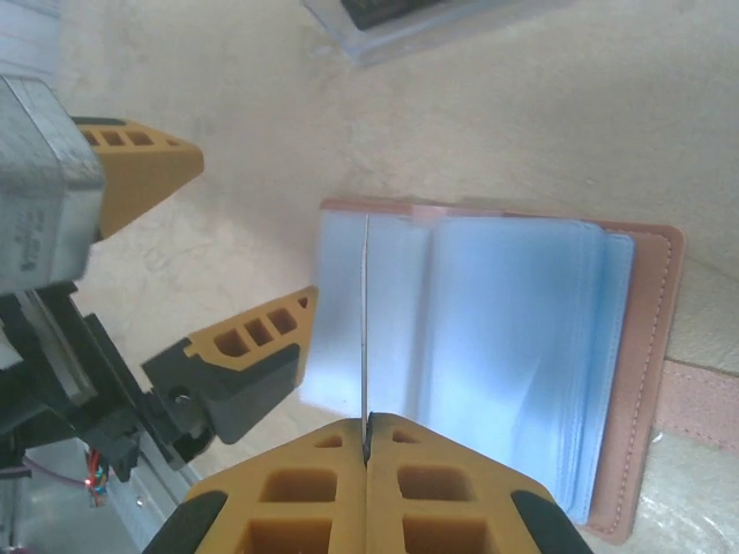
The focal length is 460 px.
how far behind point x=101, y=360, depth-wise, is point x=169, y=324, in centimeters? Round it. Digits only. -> 21
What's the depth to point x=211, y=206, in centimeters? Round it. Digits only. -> 32
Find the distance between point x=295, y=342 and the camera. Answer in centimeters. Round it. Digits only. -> 17
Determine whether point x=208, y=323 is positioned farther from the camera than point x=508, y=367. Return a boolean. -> True
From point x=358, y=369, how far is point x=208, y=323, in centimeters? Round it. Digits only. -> 16
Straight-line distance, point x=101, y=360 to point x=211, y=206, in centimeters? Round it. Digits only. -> 18
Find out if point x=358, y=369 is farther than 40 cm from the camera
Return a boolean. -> False
